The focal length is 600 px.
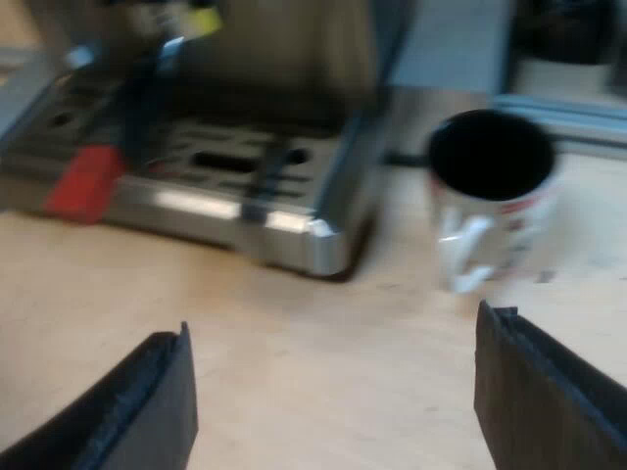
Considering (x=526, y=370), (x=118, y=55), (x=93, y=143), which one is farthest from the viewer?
(x=118, y=55)

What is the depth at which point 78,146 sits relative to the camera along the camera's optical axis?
1.647 ft

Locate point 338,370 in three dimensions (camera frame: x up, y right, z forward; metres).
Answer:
(-0.084, 0.011, 0.399)

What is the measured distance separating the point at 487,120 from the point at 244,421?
0.822 feet

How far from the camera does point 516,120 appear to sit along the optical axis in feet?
1.265

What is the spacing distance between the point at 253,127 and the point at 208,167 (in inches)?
2.08

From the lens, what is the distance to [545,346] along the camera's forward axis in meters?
0.095

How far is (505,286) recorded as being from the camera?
0.425 meters

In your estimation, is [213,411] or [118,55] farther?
[118,55]

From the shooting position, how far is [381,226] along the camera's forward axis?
18.74 inches

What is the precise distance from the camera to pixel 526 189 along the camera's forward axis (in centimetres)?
40.6

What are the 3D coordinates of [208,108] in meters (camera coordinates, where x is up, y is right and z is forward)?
(0.117, -0.097, 0.509)

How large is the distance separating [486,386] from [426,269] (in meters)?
0.333

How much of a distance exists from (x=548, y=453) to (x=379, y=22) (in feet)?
1.281

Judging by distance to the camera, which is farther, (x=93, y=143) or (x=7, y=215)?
(x=7, y=215)

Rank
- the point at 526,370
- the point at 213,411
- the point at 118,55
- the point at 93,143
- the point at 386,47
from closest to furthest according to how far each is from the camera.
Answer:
the point at 526,370 → the point at 93,143 → the point at 213,411 → the point at 386,47 → the point at 118,55

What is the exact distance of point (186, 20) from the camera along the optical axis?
38.1 cm

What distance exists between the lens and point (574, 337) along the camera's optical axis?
1.288 ft

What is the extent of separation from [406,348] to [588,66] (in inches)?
13.56

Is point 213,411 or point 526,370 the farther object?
point 213,411

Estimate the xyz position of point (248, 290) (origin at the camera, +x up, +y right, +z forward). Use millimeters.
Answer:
(-34, -56, 453)

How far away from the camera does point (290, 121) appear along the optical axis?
47.9 cm
